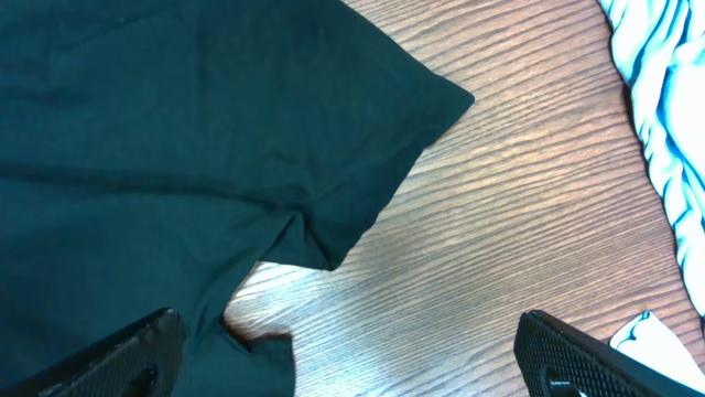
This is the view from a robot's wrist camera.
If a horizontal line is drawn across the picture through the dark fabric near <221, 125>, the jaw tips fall below it.
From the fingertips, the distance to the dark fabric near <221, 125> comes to 10.2 inches.
